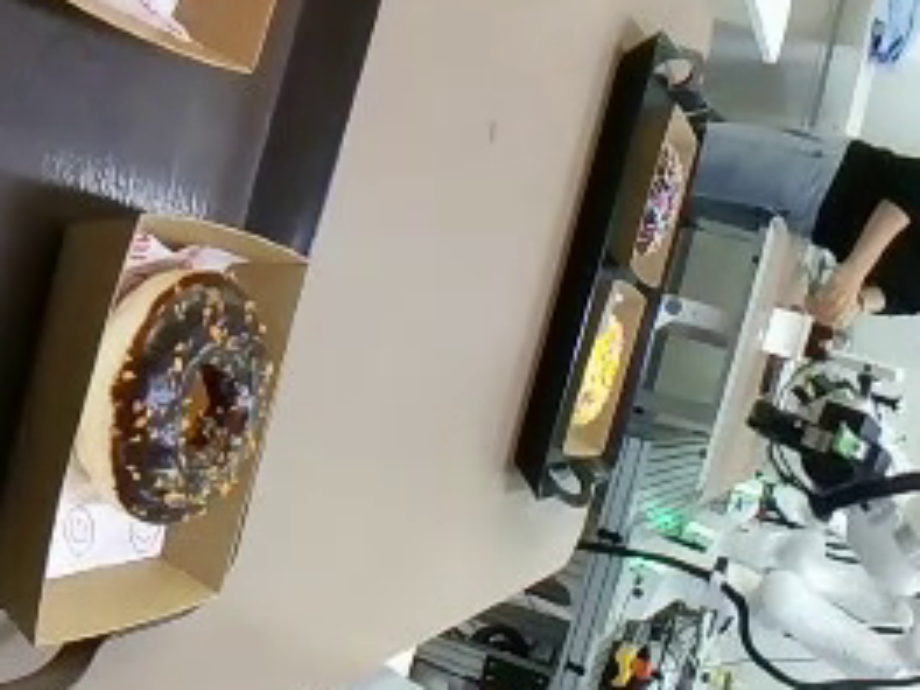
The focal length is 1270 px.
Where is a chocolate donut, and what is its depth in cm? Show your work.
Position in the image: (183, 376)
Edge pixels: (147, 521), (209, 273)
Size in pixels = √((209 - 147)² + (521 - 273)²) = 256 px
Actual size ≈ 9.0 cm
Distance = focal length × actual size / size in pixels = 1270 × 9.0 / 256 = 44.6 cm
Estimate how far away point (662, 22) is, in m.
1.04
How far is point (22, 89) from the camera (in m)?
0.36
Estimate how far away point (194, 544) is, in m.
0.50
